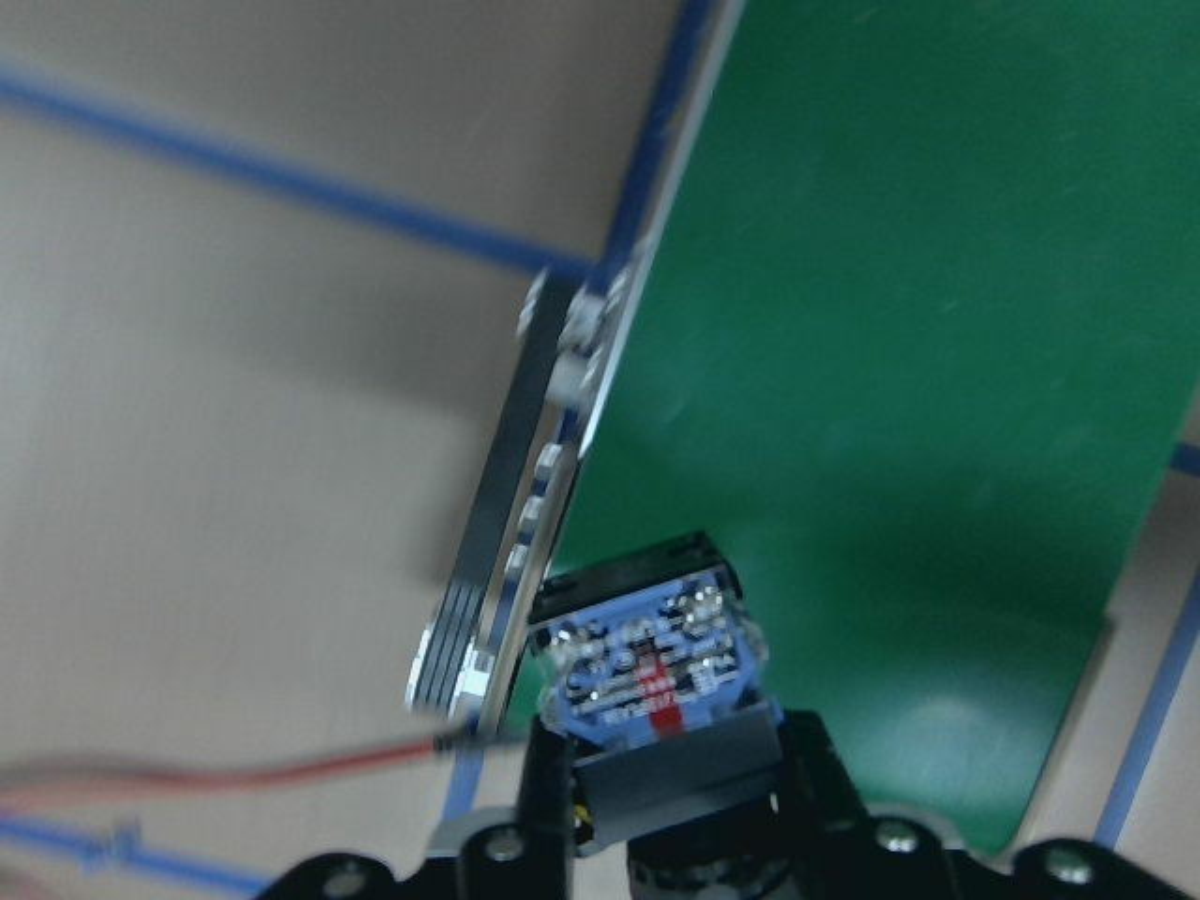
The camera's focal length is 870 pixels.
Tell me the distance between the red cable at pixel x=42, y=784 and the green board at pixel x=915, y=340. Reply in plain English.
My estimate is 331 millimetres.

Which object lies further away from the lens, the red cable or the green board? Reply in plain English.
The farther one is the red cable.

